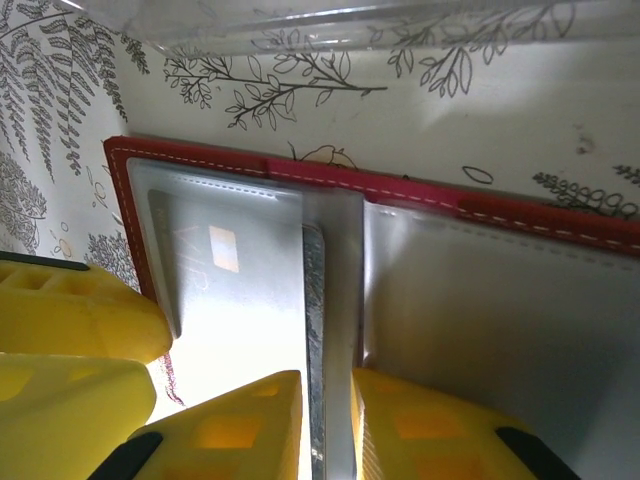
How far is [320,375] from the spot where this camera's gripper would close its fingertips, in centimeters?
0.8

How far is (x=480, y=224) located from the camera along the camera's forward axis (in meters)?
0.067

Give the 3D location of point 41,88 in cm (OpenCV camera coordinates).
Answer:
(-9.8, -5.3, 13.4)

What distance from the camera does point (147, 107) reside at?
0.106 metres

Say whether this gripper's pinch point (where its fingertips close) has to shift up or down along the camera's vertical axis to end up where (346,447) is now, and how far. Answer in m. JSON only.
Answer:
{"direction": "down", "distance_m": 0.022}

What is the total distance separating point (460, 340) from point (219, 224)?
6.4 cm

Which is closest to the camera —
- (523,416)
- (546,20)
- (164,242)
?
(546,20)

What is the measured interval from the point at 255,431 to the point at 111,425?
4.1cm

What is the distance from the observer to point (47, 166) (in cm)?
15.4

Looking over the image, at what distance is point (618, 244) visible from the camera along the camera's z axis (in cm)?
5.7

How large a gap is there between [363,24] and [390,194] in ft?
0.097

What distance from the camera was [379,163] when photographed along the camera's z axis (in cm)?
7.5

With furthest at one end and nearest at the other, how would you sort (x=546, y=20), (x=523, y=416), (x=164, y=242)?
(x=164, y=242) → (x=523, y=416) → (x=546, y=20)

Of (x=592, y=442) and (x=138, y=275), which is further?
(x=138, y=275)

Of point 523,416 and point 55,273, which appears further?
point 55,273

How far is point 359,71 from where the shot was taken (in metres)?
0.070

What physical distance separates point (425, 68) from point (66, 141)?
0.433 ft

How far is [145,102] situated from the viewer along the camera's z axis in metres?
0.106

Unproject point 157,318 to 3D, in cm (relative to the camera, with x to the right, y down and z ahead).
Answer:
(-5.6, 2.7, 13.1)

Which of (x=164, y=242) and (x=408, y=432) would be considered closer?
(x=408, y=432)

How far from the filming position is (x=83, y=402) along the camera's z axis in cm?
8.2

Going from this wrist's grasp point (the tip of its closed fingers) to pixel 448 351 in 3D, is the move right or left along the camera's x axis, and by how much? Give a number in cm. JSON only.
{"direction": "right", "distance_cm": 2.5}

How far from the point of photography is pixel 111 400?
0.087m

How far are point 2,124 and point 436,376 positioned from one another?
195mm

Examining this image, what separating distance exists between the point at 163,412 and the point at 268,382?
0.121 m

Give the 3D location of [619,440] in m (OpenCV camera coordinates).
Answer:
(0.052, 0.035, 0.067)

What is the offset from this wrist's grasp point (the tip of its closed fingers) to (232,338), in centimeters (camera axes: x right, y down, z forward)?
(-2.9, -0.5, 2.8)
